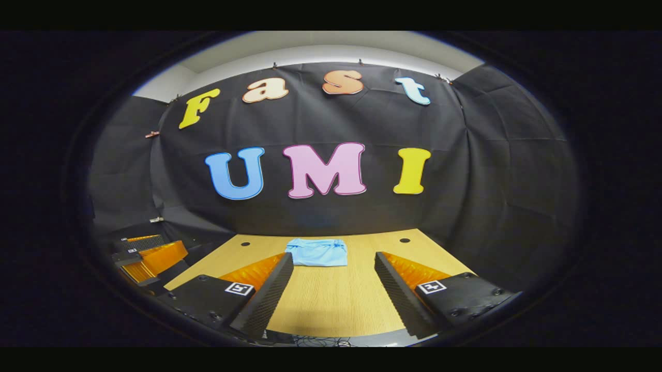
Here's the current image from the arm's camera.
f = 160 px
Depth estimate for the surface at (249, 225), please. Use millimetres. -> About 811 mm
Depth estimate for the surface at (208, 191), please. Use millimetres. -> About 630 mm
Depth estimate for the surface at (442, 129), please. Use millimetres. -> About 581 mm
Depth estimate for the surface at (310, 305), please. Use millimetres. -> About 378 mm
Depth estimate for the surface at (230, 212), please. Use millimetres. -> About 742 mm
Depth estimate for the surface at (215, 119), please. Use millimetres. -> About 512 mm
